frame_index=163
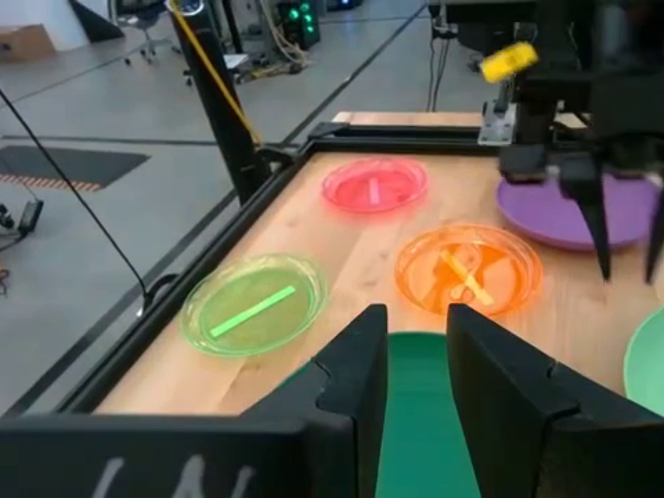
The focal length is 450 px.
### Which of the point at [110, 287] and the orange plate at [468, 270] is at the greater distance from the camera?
The point at [110, 287]

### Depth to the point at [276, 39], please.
4.88 metres

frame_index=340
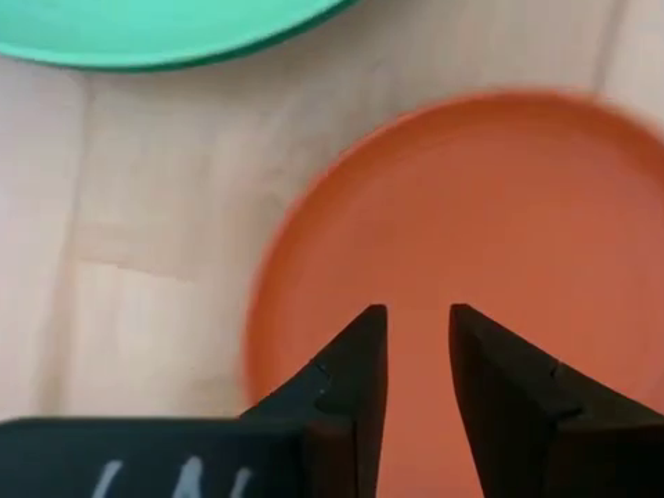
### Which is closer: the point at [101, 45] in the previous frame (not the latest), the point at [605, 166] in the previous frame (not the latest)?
The point at [605, 166] in the previous frame (not the latest)

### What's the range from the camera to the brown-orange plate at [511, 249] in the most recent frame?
0.19 metres

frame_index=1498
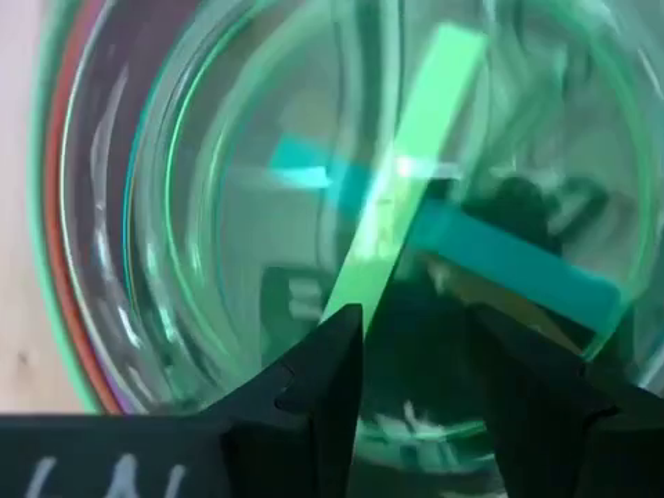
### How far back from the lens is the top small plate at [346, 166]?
0.15 metres

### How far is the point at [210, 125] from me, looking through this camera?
0.16 metres

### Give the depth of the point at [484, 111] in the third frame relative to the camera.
0.13 metres

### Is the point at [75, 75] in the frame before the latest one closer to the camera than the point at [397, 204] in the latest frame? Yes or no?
No

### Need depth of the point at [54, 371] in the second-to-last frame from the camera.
0.20 metres

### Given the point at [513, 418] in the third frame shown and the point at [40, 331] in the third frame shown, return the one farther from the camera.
The point at [40, 331] in the third frame shown

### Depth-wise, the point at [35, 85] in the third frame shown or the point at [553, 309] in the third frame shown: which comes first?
The point at [553, 309] in the third frame shown

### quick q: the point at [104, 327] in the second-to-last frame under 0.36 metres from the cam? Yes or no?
Yes

